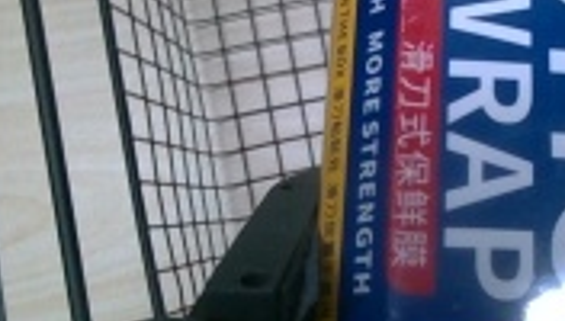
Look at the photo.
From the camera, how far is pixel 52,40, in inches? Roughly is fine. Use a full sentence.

Pixel 52,40 lies at roughly 12 inches from the camera.

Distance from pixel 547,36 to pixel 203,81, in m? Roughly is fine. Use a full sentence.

Between pixel 203,81 and pixel 547,36, the distance is 0.21 metres.

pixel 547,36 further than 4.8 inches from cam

Nope

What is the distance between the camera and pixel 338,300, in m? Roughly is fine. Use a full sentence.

Pixel 338,300 sits 0.08 metres from the camera.

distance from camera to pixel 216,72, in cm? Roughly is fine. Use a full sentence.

From where the picture was taken, pixel 216,72 is about 28 centimetres away.

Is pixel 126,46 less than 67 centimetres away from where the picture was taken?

Yep

